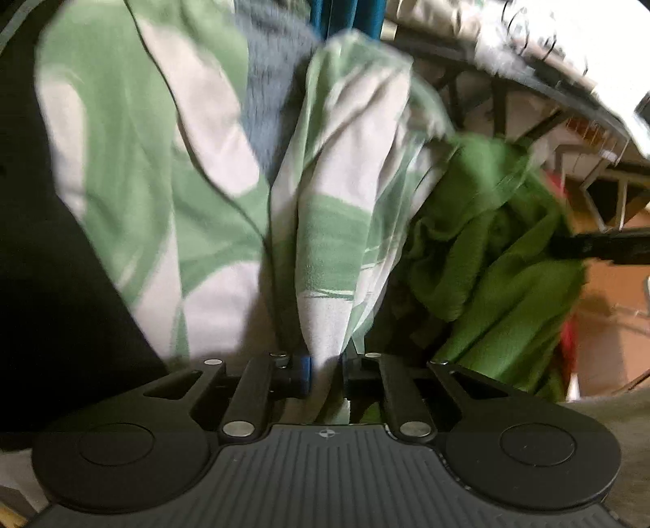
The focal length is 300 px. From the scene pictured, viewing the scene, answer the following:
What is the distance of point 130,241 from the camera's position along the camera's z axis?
0.12 m

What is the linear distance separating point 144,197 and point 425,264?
6.46 inches

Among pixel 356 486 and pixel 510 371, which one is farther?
pixel 510 371

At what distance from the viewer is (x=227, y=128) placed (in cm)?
15.4

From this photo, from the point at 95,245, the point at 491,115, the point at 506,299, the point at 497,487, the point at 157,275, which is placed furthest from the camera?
the point at 491,115

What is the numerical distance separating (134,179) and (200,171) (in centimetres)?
3.8

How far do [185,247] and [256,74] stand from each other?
12.5 cm

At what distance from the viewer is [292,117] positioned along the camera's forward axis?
19.3 centimetres

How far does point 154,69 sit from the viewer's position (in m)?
0.11

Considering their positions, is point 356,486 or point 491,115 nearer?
point 356,486

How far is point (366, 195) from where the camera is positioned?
0.542 ft

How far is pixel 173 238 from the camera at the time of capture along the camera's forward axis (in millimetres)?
138

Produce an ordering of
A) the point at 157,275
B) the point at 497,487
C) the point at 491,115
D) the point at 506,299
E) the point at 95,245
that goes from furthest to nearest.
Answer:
the point at 491,115, the point at 506,299, the point at 157,275, the point at 95,245, the point at 497,487

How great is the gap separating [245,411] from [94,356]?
0.10m

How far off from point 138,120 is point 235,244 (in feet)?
0.28

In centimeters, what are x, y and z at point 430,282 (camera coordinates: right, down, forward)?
(6.6, 0.6, 17.9)

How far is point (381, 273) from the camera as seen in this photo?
0.563ft

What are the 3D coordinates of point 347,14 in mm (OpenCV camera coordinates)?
(29, -311, 266)

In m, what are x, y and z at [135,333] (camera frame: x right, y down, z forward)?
(-0.090, 0.029, 0.124)

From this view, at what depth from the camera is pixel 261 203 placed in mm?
171

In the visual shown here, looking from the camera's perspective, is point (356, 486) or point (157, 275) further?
point (157, 275)

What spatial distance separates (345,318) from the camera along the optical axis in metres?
0.14

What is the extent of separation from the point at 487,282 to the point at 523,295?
0.102ft
